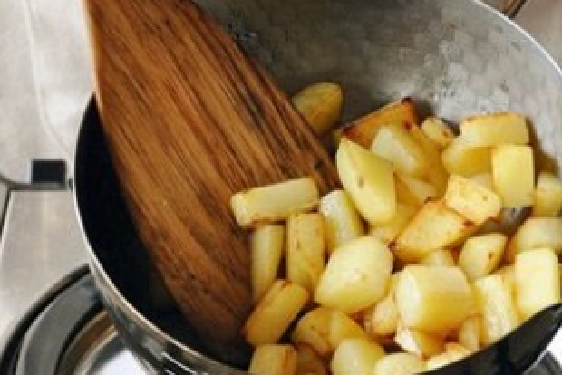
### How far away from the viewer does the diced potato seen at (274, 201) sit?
Approximately 73.0 centimeters.

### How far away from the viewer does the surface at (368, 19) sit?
Approximately 75.9 centimeters.

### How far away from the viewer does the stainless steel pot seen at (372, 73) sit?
Approximately 77.4 centimeters.

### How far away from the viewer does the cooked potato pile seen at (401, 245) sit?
Approximately 72.4 centimeters.

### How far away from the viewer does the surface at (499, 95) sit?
Approximately 75.0 centimeters.

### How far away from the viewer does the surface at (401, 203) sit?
Approximately 74.2 centimeters.

